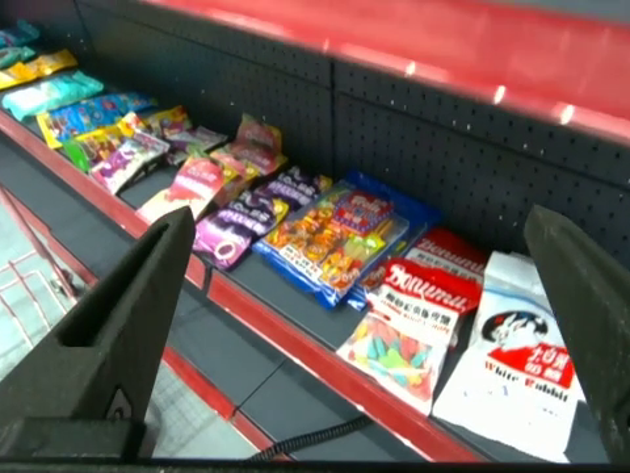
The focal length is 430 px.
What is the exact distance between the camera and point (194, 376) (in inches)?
38.97

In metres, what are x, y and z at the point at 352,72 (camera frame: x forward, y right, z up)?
(0.650, 0.057, 0.246)

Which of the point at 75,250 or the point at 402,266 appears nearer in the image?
the point at 402,266

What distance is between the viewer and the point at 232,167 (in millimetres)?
799

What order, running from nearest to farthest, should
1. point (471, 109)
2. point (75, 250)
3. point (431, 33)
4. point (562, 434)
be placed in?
1. point (431, 33)
2. point (562, 434)
3. point (471, 109)
4. point (75, 250)

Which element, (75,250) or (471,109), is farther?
(75,250)

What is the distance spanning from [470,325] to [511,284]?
0.240 feet

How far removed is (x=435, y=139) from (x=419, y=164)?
0.055 m

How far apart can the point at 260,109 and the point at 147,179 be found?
0.837ft

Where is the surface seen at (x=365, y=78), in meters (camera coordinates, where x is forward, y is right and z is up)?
(0.642, 0.076, 0.235)

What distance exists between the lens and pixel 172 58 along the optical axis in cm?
95.4

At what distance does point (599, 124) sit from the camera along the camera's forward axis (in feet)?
0.570

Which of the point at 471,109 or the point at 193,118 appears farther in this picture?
the point at 193,118

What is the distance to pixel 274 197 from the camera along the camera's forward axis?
0.742 meters

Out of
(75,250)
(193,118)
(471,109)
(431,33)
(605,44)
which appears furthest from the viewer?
(75,250)

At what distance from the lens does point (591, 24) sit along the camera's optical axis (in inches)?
6.59

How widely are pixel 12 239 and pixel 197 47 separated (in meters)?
1.068

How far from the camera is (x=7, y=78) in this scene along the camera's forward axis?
1173mm

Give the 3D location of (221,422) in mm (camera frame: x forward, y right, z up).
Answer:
(1003, -214, -429)

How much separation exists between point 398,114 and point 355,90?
0.083 metres

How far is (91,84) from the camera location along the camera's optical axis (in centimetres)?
112.8

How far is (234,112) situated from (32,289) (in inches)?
35.06

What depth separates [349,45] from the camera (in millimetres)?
237
